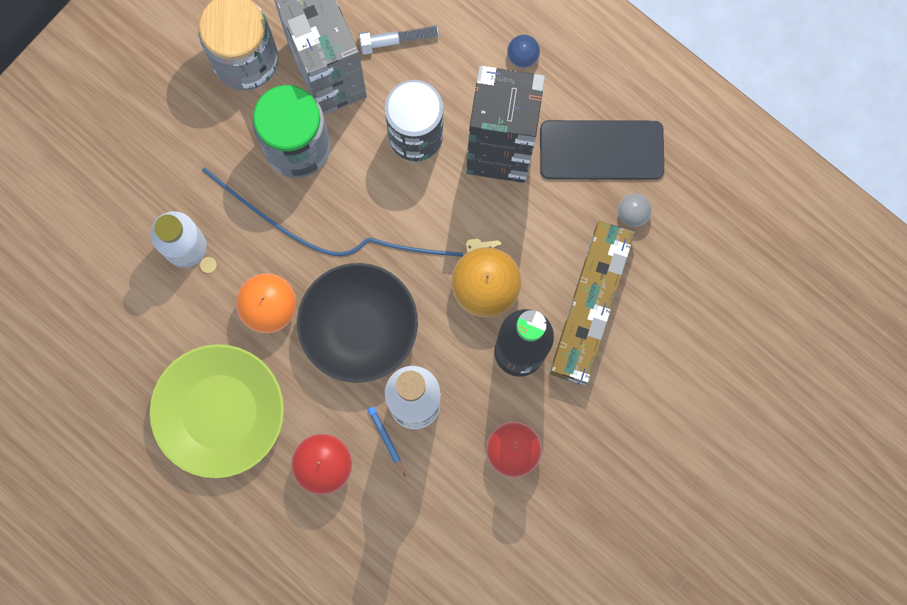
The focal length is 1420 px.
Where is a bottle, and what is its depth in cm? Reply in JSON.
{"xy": [178, 239], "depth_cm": 160.2}
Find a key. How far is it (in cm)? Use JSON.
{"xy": [480, 244], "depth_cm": 169.9}
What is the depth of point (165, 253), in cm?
162.0
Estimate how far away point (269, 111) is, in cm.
159.2
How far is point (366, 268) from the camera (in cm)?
166.4
